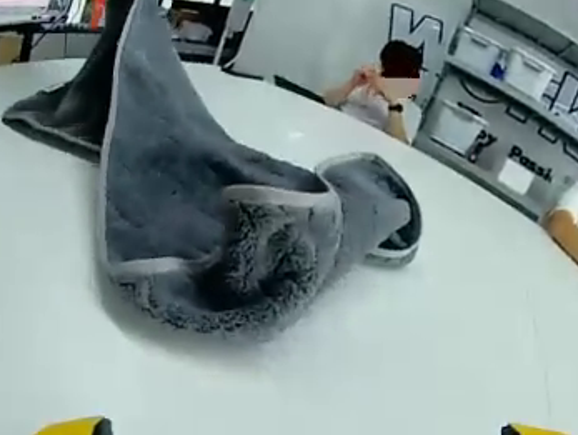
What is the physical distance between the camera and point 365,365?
20.5cm

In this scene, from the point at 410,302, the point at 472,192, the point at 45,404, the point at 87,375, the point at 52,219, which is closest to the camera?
the point at 45,404

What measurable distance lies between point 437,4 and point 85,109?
303.7cm

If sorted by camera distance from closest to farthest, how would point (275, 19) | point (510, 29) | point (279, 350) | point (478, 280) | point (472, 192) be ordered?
point (279, 350), point (478, 280), point (472, 192), point (510, 29), point (275, 19)

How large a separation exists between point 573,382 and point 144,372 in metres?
0.404

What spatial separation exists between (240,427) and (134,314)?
90 millimetres

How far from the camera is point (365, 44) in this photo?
2.725 metres

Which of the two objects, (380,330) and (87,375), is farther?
(380,330)

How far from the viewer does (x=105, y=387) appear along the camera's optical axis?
0.451ft

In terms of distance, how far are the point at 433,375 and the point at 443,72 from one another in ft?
9.334

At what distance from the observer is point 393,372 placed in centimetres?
20.6

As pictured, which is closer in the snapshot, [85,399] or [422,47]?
[85,399]

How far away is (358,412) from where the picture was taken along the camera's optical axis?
0.171 metres

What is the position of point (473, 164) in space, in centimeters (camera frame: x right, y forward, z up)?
(120.4, 206.6, 38.1)

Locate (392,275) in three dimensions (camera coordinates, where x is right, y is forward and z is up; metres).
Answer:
(0.097, 0.315, -0.054)

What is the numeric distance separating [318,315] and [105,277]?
5.73 inches

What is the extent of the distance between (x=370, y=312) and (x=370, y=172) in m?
0.146

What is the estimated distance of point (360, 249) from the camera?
275mm

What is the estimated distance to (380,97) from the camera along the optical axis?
5.805 ft

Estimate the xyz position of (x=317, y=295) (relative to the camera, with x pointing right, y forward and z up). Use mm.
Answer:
(21, 252, -58)

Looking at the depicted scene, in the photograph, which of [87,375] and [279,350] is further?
[279,350]

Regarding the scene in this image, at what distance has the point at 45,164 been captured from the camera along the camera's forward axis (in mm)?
289

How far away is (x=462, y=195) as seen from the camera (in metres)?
0.772
